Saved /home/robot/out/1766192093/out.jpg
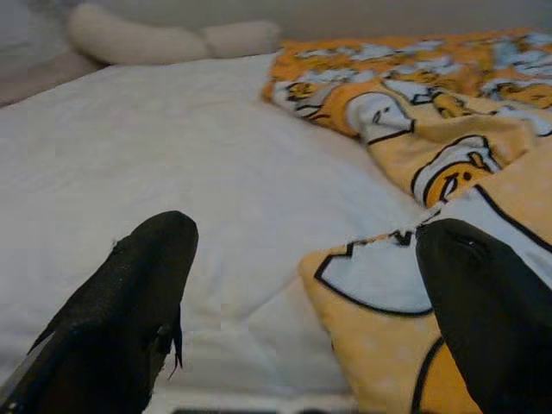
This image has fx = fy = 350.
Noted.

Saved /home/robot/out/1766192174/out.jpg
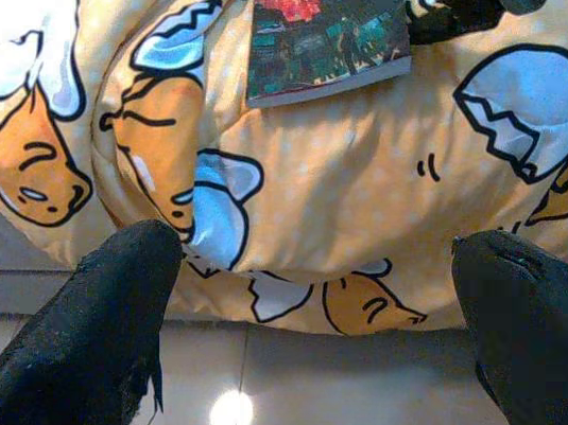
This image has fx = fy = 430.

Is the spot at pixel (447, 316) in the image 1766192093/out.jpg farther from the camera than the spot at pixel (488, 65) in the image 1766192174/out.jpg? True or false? false
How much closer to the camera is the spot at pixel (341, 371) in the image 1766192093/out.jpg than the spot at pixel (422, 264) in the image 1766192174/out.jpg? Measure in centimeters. 22.7 centimetres
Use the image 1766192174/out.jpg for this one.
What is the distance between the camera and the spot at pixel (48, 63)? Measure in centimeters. 41.8 centimetres
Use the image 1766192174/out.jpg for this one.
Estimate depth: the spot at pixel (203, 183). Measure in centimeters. 44.4 centimetres
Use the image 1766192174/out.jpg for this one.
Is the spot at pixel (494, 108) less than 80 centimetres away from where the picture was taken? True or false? true
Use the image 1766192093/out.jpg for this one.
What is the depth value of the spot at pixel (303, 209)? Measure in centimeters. 42.9 centimetres
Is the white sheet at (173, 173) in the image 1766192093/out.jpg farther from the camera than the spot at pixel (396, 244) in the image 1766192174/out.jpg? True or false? true
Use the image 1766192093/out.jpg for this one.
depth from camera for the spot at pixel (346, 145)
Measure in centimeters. 56.2 centimetres
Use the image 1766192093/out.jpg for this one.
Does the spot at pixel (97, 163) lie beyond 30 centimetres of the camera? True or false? true
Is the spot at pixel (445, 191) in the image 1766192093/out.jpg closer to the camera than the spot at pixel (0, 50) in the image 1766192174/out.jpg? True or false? true
